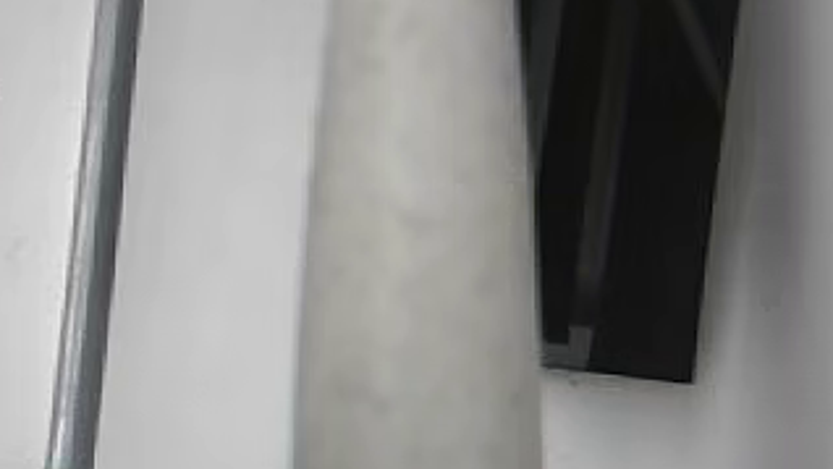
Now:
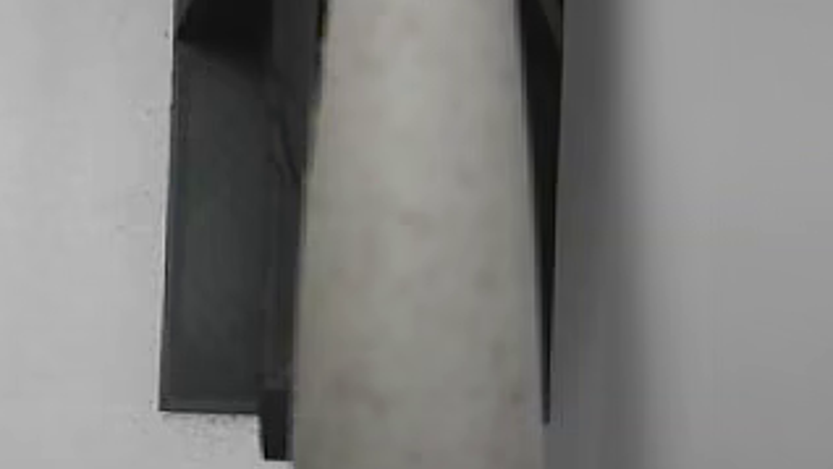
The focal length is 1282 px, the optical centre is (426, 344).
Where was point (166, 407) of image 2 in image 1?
hidden
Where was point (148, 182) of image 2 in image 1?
hidden
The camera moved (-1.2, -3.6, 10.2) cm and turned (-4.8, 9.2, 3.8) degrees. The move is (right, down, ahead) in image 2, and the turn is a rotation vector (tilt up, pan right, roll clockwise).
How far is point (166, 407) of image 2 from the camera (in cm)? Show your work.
Match in image 1: hidden, so can't triangulate
Depth ≈ 25.6 cm
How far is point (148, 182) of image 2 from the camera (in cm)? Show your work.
Match in image 1: hidden, so can't triangulate
Depth ≈ 25.9 cm
